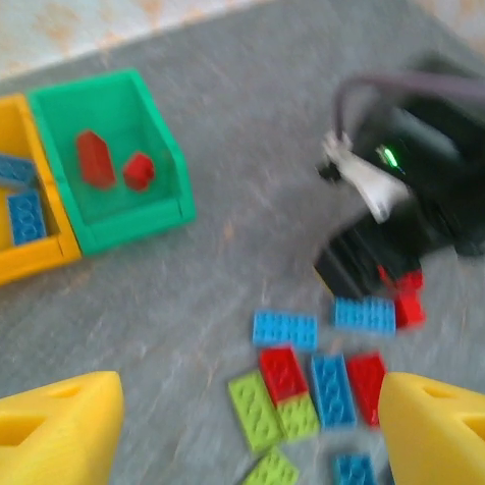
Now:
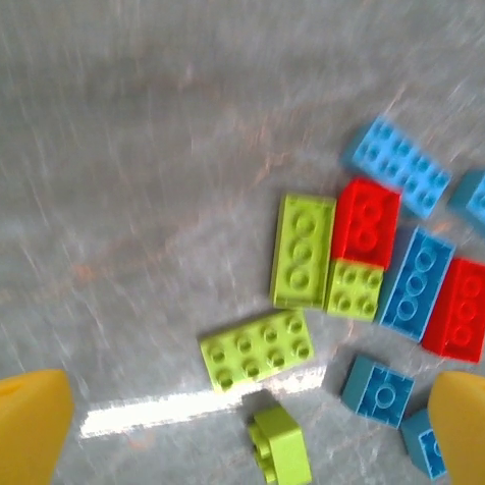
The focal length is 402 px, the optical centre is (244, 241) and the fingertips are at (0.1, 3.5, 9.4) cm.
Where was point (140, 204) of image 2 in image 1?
[149, 437]
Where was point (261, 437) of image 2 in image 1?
out of view
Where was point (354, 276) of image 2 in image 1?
[291, 409]
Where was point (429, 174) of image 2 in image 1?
[302, 323]
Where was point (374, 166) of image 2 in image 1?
[267, 338]
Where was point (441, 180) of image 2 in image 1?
[311, 321]
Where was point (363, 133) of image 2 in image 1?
[253, 323]
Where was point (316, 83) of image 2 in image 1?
[214, 310]
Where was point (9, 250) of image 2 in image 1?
out of view
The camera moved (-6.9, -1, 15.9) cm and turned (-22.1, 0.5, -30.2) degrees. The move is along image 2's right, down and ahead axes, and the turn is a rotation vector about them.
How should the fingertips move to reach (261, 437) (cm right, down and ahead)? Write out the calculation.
Match in image 1: out of view, so can't triangulate
Estimated depth ≈ 22.6 cm
Right of the camera = (x - centre x) × depth / focal length = (261 - 244) × 22.6 / 402 = 1.0 cm
Down from the camera = (y - centre y) × depth / focal length = (437 - 241) × 22.6 / 402 = 11.0 cm
Offset = (right, down, depth) - fingertips = (1.0, 11.0, 22.6) - (0.1, 3.5, 9.4) = (0.9, 7.5, 13.2) cm
If I closed now, would that point be between the fingertips? no
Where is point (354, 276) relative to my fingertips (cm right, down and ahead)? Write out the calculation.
Match in image 1: (291, 409)
Lens distortion: small
Without the rotation = (291, 409) rotated by (22.1, -0.5, 30.2) degrees = (239, 251)
Shift in x = 239 - 354 = -115 px
Pixels from centre = 239 - 244 = -5 px
Depth = (focal length × move right - pixels from centre × move ahead) / shift = (402 × (-6.9) - (-5) × 15.9) / (-115) = (-2773.8 - (-79.5)) / (-115) = -2694.3 / (-115) = 23.4 cm
Right of the camera = (x - centre x) × depth / focal length = (354 - 244) × 23.4 / 402 = 6.4 cm
Down from the camera = (y - centre y) × depth / focal length = (276 - 241) × 23.4 / 402 = 2.0 cm
Offset = (right, down, depth) - fingertips = (6.4, 2.0, 23.4) - (0.1, 3.5, 9.4) = (6.3, -1.5, 14.0) cm
If I closed now, would that point be between the fingertips? no
